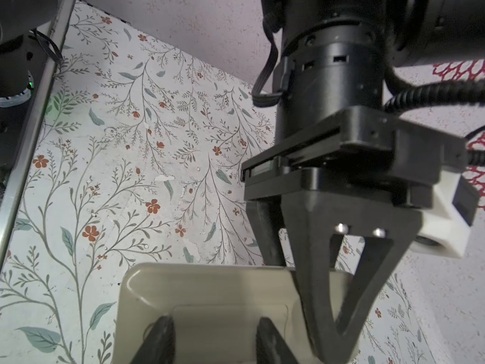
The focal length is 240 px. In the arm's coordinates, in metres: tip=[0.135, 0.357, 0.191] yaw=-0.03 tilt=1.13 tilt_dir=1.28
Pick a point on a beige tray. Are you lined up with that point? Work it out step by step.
Beige tray: pixel (218, 301)
Going straight down, the gripper lands at: (202, 333)
Gap right in the image: about 0.005 m
Gap up in the image: about 0.012 m
Image right, in the arm's axes = (cos(yaw), sin(yaw)) = (cos(-0.03), sin(-0.03)) = (1.000, -0.030)
Image up, in the arm's axes = (-sin(yaw), cos(yaw)) = (0.030, 1.000)
Move = gap right * image right + gap up * image up = 0.005 * (1.000, -0.030) + 0.012 * (0.030, 1.000) = (0.005, 0.012) m
Target = tip + move = (0.135, 0.357) + (0.005, 0.012) = (0.140, 0.369) m
Distance to move = sqrt(0.005^2 + 0.012^2) = 0.013 m
Lined up (within 0.02 m)? 0.013 < 0.02, so yes
